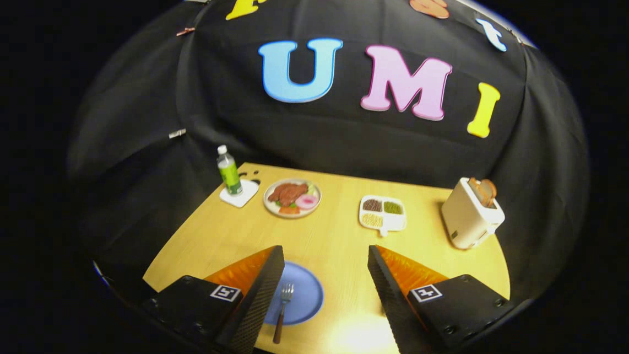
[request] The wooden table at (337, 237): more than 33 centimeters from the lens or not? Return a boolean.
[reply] true
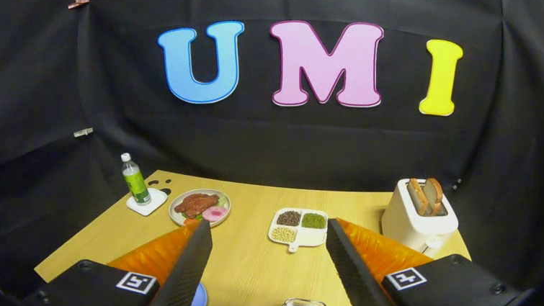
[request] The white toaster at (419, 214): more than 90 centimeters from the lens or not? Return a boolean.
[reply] false
